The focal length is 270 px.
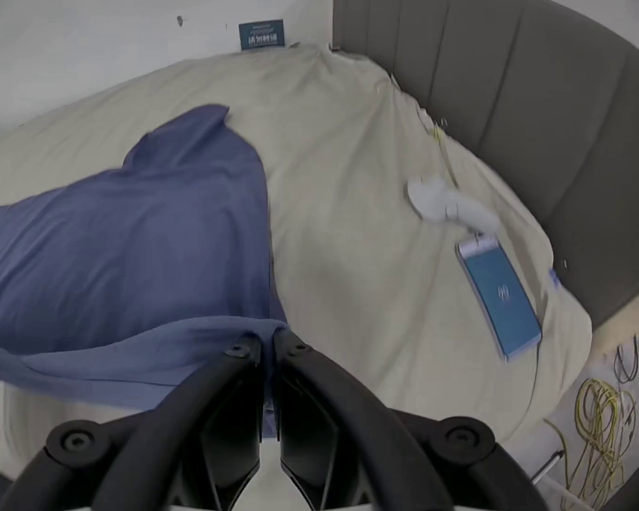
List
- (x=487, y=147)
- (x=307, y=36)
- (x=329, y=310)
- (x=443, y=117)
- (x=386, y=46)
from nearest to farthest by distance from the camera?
(x=329, y=310) < (x=487, y=147) < (x=443, y=117) < (x=386, y=46) < (x=307, y=36)

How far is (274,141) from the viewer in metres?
0.40

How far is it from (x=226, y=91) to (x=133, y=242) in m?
0.44

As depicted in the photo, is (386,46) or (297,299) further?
(386,46)

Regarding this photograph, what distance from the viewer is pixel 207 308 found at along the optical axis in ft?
0.80

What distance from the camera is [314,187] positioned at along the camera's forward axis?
1.127 feet

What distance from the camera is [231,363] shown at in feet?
0.27

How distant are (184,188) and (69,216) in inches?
8.29

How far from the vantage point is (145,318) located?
0.23 m

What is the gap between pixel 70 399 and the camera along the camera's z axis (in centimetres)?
16.9

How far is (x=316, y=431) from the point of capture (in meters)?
0.07

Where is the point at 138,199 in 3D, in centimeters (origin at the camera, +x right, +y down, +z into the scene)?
(-25.8, -7.5, 31.3)

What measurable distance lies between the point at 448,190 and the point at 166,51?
3.533 ft

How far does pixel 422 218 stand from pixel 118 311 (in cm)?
38.0

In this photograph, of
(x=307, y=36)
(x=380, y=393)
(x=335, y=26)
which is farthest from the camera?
(x=307, y=36)

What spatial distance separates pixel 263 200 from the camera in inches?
12.37

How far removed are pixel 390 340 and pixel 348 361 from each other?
4.6 centimetres

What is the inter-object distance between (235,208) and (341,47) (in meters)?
0.79

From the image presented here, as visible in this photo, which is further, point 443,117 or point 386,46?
point 386,46

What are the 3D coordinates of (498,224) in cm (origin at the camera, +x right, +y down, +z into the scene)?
(23.3, -3.0, 29.8)

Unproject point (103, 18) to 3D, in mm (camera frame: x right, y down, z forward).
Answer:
(-760, -856, 459)

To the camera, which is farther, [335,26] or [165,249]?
[335,26]

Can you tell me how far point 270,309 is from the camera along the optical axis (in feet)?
0.82
